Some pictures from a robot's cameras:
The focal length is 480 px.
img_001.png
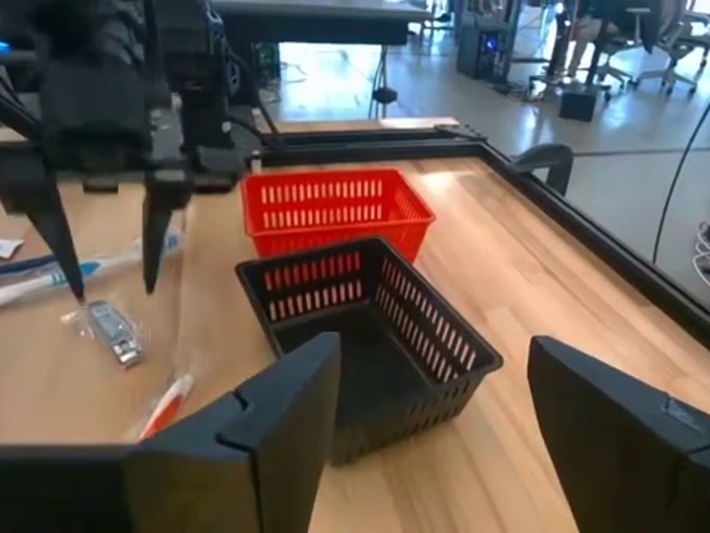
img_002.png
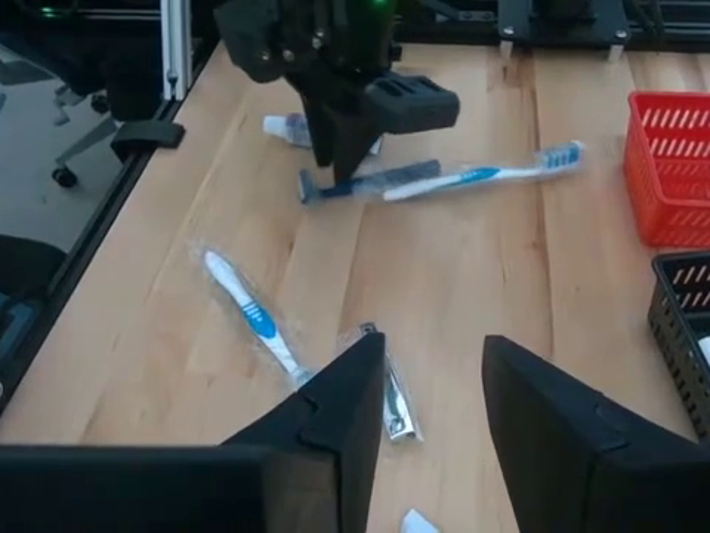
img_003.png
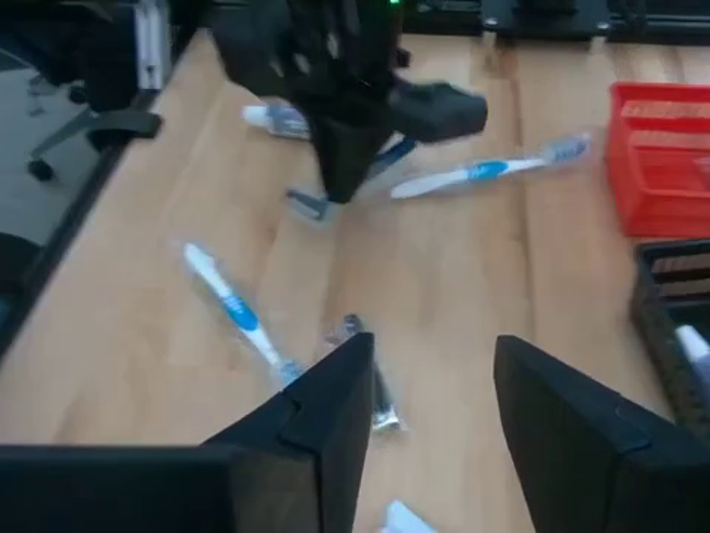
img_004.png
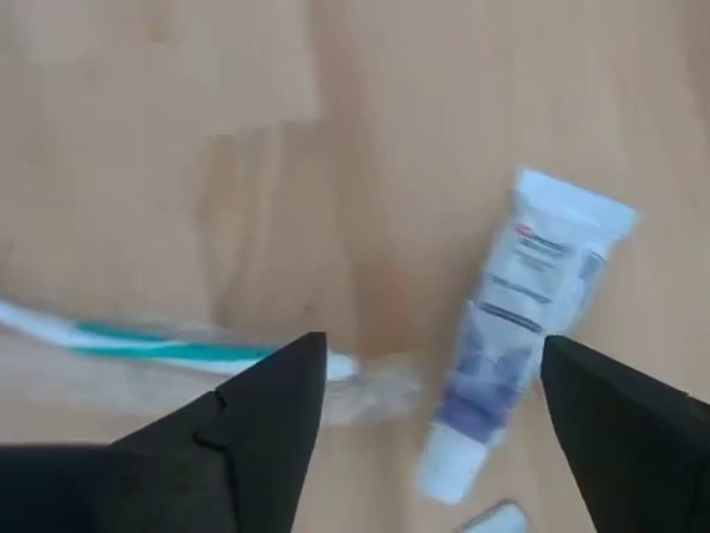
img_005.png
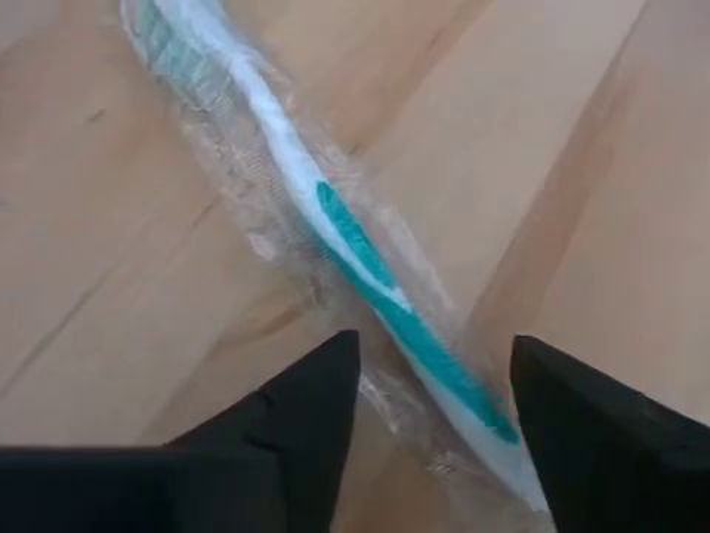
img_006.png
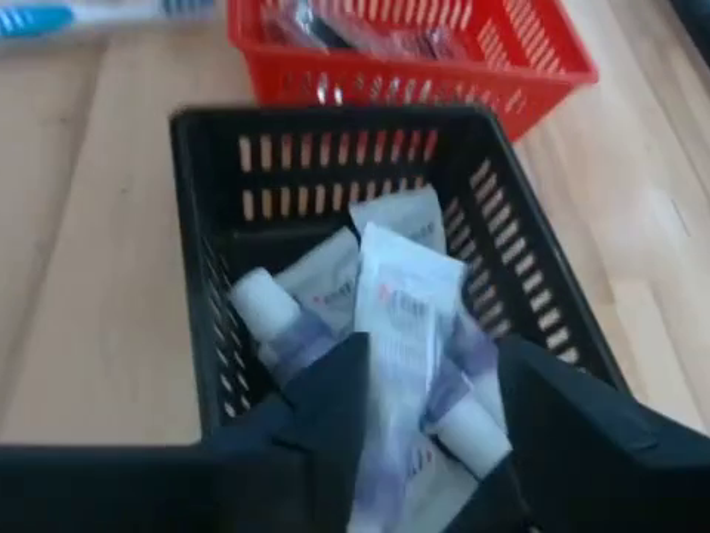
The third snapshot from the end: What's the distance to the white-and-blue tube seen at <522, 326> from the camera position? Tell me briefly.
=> 5 inches from the camera.
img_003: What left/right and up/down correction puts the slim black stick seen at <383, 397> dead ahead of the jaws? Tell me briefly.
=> You'd go 1 inch to the left and 4 inches down.
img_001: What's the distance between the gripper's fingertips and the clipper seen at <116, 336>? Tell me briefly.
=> Roughly 12 inches.
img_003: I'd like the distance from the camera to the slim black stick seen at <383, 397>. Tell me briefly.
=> Depth: 11 inches.
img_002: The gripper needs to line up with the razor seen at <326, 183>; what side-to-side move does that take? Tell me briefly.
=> Roughly 3 inches to the left.
